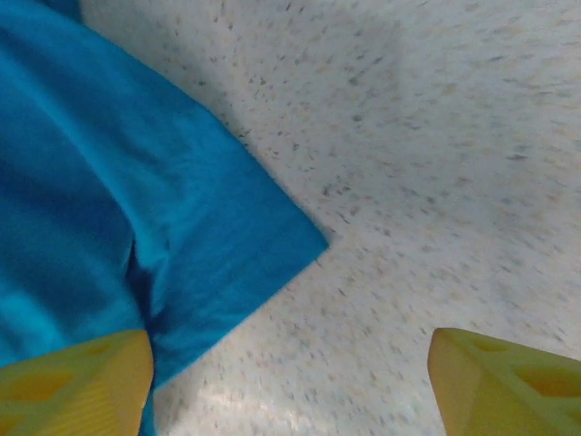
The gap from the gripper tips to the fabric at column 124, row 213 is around 10 centimeters.
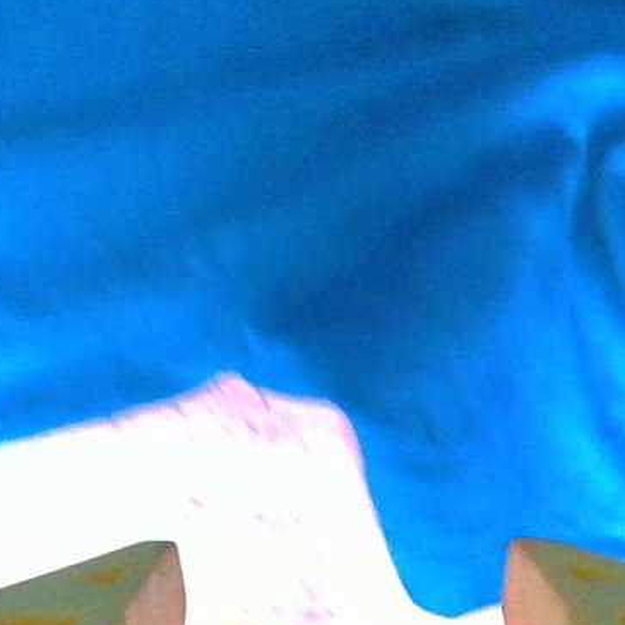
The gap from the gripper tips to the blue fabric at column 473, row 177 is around 11 centimeters.
